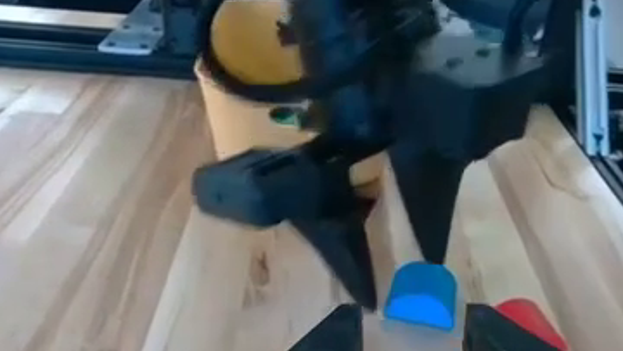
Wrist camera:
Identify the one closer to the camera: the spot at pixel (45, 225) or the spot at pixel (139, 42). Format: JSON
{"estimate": "spot at pixel (45, 225)"}
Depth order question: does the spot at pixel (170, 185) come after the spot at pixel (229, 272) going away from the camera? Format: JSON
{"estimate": true}
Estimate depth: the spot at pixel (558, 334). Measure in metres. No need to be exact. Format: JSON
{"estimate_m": 0.27}
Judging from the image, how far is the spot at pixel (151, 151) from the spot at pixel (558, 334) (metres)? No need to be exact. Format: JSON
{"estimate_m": 0.31}
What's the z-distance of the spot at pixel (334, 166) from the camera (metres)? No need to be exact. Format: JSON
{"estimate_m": 0.24}
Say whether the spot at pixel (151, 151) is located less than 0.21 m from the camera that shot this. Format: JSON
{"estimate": false}
